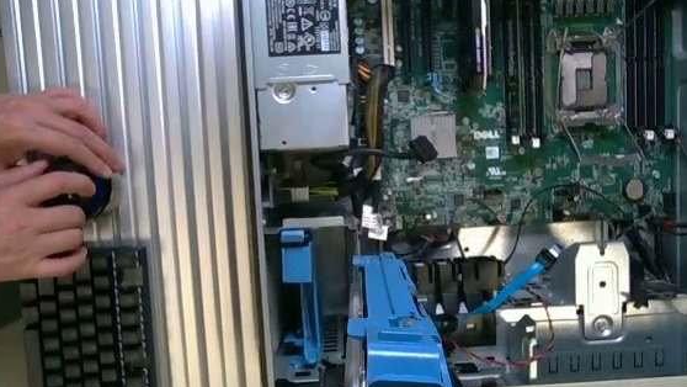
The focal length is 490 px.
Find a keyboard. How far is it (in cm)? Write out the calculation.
Position in the image: (84, 355)
Endpoints: (35, 372), (153, 363)
Apparent size = sqrt((153 - 35)**2 + (372 - 363)**2) = 118 px
Actual size ~ 11.7 cm
Depth = focal length * actual size / apparent size = 490 * 11.7 / 118 = 48.6 cm
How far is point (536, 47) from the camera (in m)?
0.48
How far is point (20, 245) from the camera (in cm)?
40.7
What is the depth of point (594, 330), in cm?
42.3
